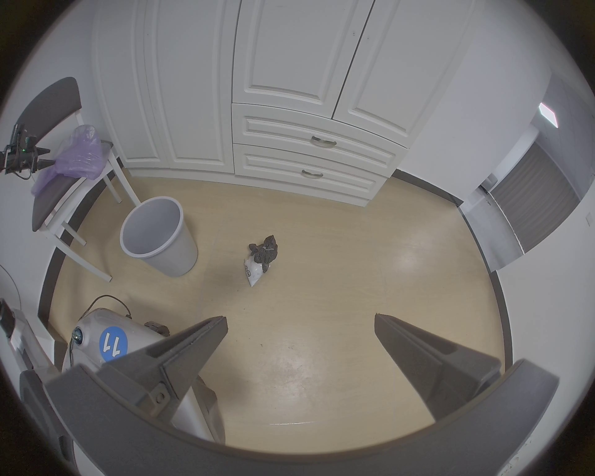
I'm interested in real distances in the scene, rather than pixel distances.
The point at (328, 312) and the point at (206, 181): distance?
Estimated: 94.1 cm.
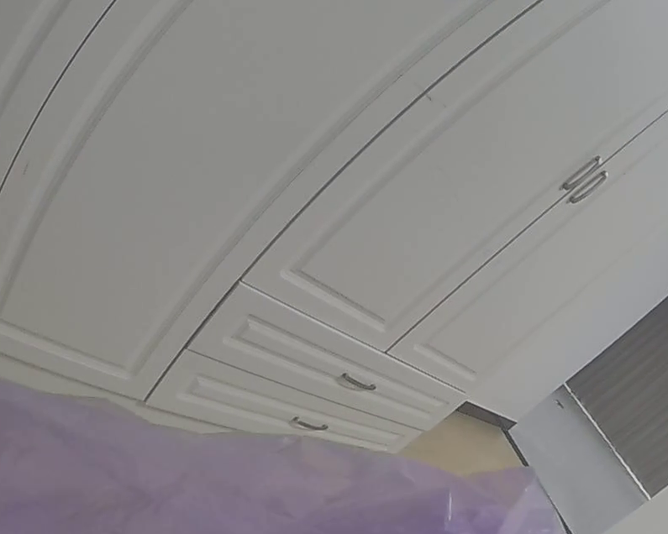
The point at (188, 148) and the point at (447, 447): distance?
Estimated: 174.1 cm.
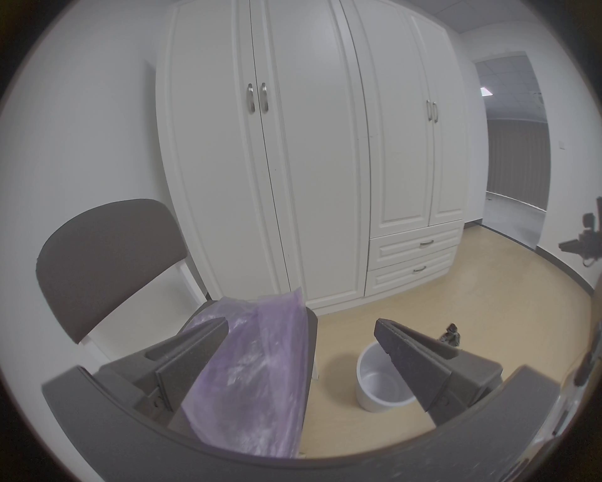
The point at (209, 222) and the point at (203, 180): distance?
Estimated: 15.8 cm.
